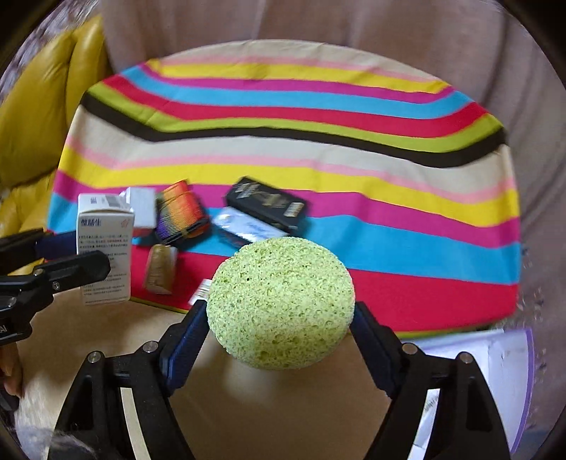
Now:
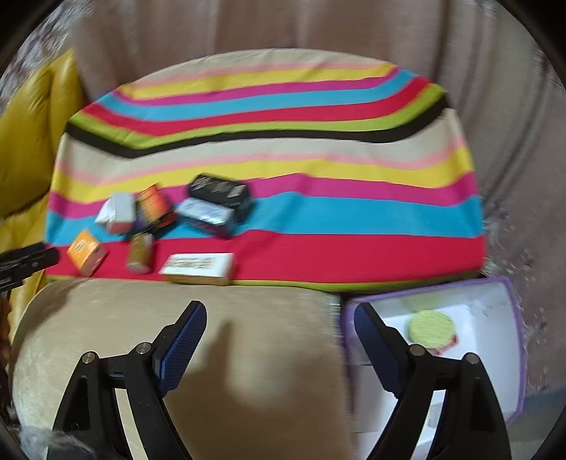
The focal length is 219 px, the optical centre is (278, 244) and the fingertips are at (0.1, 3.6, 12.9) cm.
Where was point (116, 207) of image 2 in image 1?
[134, 206]
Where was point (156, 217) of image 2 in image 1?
[183, 226]
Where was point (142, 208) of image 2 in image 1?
[166, 211]
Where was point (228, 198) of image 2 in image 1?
[283, 217]
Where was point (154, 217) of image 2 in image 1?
[180, 225]
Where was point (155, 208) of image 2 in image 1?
[182, 214]
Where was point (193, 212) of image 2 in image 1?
[233, 227]
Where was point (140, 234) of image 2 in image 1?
[162, 245]
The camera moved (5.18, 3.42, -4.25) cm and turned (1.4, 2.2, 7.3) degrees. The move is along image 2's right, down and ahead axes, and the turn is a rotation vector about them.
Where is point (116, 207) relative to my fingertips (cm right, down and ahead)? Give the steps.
Match in image 1: (134, 206)
Lens distortion: too large to triangulate
Depth by eye ≈ 22.2 cm
Right of the camera ≈ -21.0 cm
Down from the camera ≈ -4.8 cm
Offset = (right, down, depth) - fingertips = (-21.0, -4.8, 22.2) - (0.1, 3.6, 12.9) = (-21.1, -8.4, 9.3) cm
Would closing now pinch that exact spot? no
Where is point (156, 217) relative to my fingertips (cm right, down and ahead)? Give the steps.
Match in image 1: (183, 226)
Lens distortion: too large to triangulate
Depth by eye ≈ 24.9 cm
Right of the camera ≈ -15.8 cm
Down from the camera ≈ -3.5 cm
Offset = (right, down, depth) - fingertips = (-15.8, -3.5, 24.9) - (0.1, 3.6, 12.9) = (-15.9, -7.1, 12.0) cm
Would closing now pinch that exact spot? no
